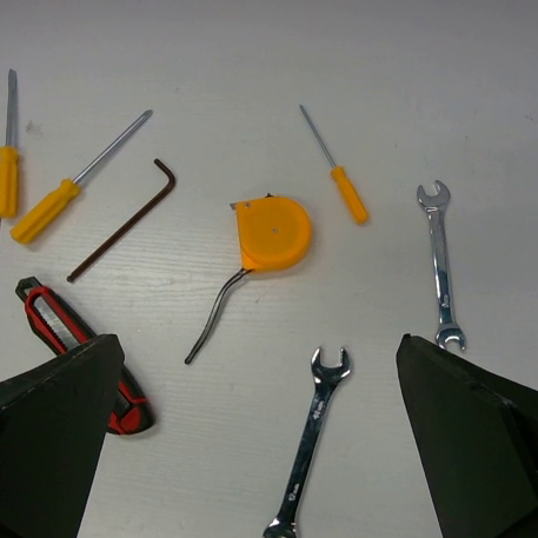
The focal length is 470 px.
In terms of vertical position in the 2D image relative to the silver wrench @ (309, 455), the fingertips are further up.
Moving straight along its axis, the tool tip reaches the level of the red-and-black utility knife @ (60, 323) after 127 mm.
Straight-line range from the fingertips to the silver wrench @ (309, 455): 204 mm.
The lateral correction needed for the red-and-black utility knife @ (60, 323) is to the left.
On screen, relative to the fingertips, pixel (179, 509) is lower.
